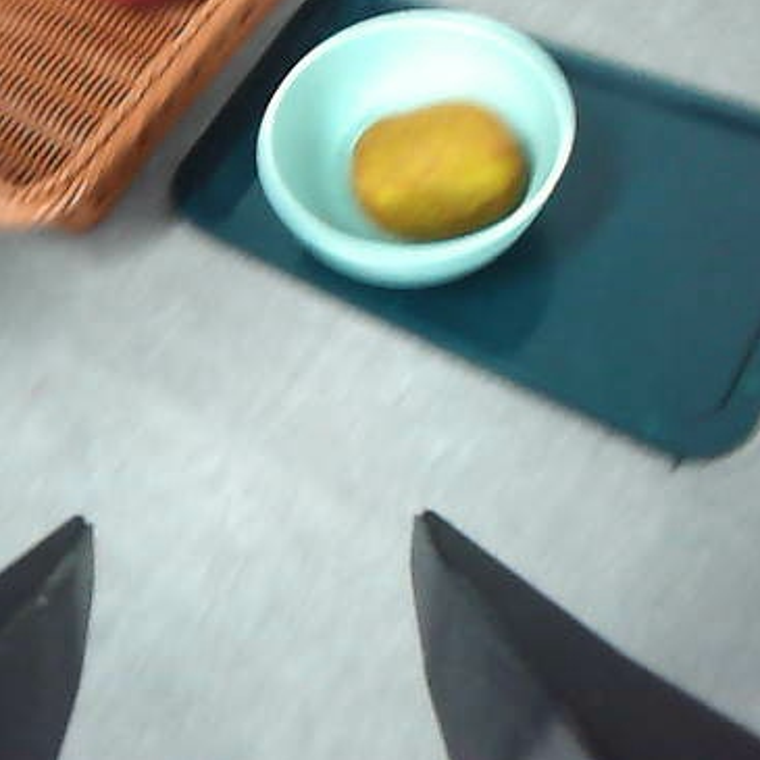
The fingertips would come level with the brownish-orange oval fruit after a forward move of 10.4 inches.
